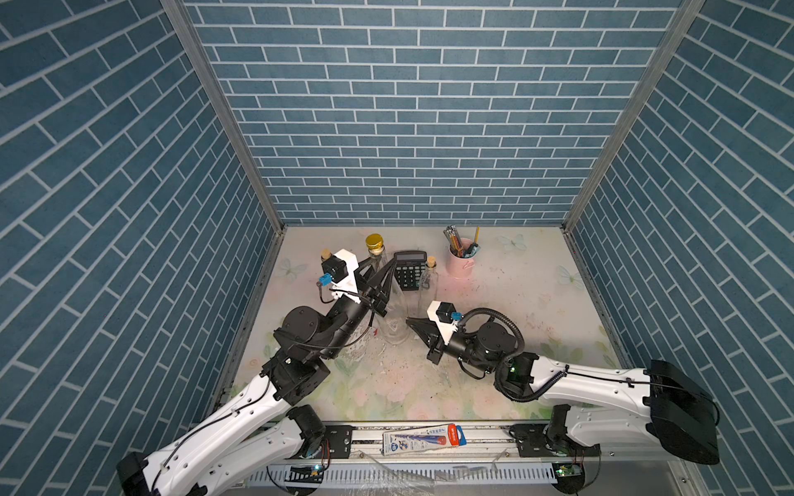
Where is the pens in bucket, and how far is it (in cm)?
(450, 232), 97.0 cm
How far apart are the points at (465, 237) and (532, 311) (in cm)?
32.6
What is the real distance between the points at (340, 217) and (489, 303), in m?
0.676
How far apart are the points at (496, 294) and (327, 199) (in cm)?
71.4
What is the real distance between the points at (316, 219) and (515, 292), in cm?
82.3
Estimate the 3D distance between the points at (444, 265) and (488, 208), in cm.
30.5
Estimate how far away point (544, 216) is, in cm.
125.3
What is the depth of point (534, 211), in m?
1.226
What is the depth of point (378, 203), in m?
1.185
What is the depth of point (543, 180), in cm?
111.0
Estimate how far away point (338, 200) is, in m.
1.179
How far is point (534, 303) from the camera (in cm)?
101.2
